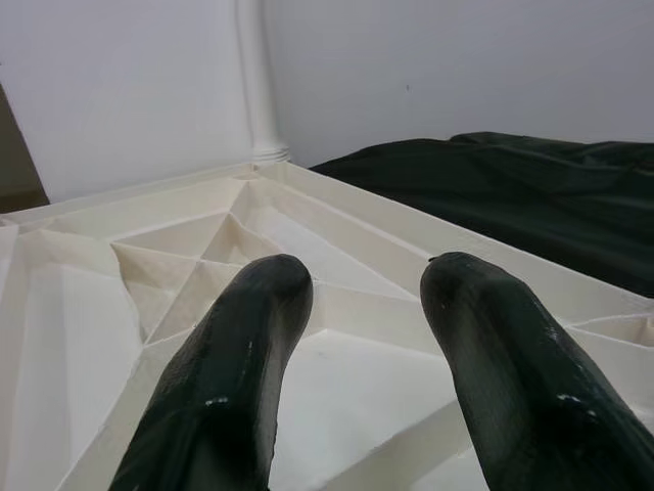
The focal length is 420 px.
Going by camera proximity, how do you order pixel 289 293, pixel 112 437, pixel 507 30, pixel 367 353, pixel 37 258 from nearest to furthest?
pixel 289 293 < pixel 112 437 < pixel 367 353 < pixel 37 258 < pixel 507 30

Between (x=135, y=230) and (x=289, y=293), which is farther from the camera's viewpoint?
(x=135, y=230)

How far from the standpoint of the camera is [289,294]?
87 mm

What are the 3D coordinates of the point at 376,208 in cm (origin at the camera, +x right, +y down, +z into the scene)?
(4.2, -3.3, 38.9)

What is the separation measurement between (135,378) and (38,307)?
0.542ft

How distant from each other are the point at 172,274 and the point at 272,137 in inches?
12.06

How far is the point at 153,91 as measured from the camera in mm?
500

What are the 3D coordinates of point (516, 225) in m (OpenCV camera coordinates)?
(0.170, -0.017, 0.381)

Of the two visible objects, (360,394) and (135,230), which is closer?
(360,394)

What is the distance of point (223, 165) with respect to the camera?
0.57 m

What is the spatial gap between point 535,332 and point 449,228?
0.860ft

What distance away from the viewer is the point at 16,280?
0.32 meters

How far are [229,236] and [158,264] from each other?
0.07 meters

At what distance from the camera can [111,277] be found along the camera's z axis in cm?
33.4

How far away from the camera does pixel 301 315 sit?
0.315ft

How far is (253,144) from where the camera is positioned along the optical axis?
0.56m

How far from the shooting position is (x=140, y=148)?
0.51 metres

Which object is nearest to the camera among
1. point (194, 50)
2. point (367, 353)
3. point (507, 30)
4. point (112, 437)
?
point (112, 437)

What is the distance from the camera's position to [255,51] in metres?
0.52

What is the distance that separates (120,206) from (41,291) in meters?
0.15

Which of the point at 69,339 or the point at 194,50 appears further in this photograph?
the point at 194,50

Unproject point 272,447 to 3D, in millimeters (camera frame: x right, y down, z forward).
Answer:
(-11, 37, 75)

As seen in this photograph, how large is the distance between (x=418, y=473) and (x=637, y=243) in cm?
29.1
